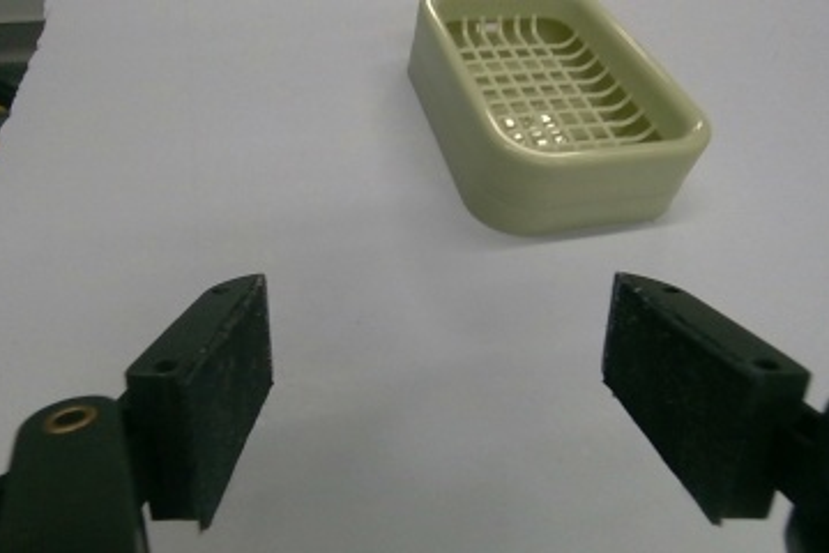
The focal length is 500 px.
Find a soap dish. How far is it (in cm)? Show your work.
Position in the image: (553, 109)
Edge pixels: (427, 117), (703, 117)
Size in the image = 703 - 427 = 276 px
Real size: about 10.2 cm
Depth = focal length * real size / size in the image = 500 * 10.2 / 276 = 18.5 cm
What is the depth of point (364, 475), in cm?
12.9
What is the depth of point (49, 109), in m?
0.206
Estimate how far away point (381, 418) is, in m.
0.139
